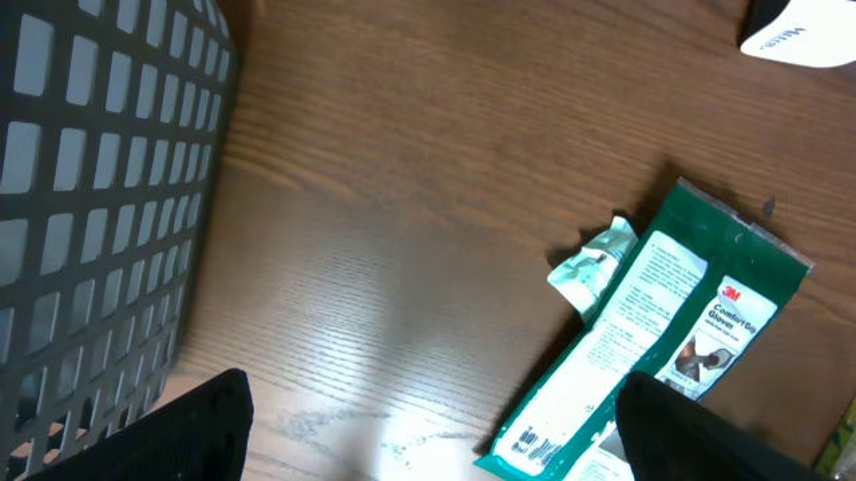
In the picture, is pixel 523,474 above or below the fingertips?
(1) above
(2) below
(2)
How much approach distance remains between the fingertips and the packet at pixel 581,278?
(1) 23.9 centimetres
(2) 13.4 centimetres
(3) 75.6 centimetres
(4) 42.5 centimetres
(1)
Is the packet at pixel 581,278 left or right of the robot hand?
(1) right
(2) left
(1)
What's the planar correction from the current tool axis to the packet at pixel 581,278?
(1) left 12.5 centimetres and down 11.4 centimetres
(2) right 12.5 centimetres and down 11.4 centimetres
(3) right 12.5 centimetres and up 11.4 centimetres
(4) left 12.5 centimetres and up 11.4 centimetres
(2)
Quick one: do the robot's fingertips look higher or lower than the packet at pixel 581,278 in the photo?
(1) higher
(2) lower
(2)
